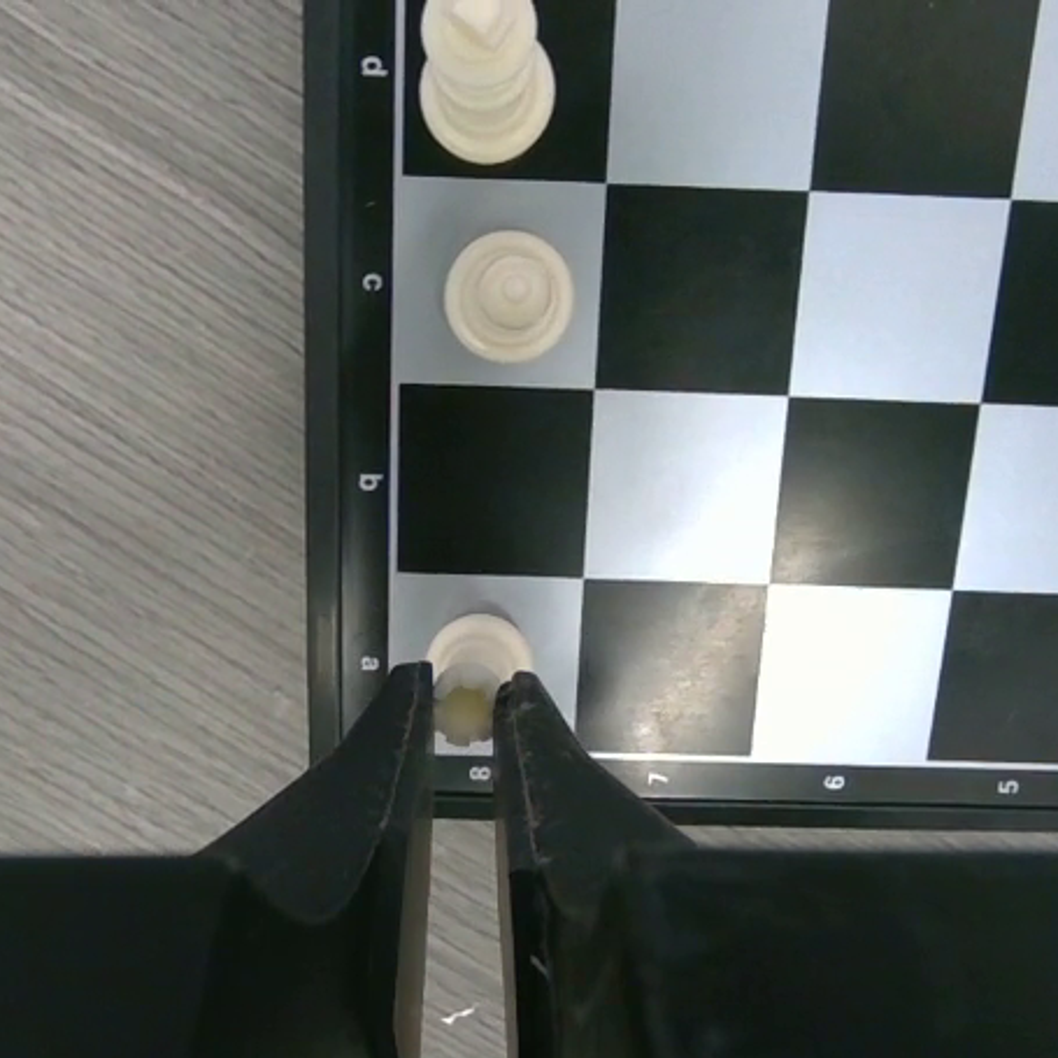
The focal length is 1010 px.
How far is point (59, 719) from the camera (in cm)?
19.4
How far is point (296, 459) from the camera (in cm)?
18.1
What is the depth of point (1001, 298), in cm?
15.9
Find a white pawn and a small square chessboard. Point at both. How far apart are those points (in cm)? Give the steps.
White pawn: at (510, 284), depth ≈ 15.4 cm
Small square chessboard: at (954, 510), depth ≈ 16.7 cm
Difference across the image ≈ 8.2 cm
Depth difference = 16.7 - 15.4 = 1.3 cm
Total distance = √(difference across the image² + depth difference²) = √(8.2² + 1.3²) = 8.3 cm
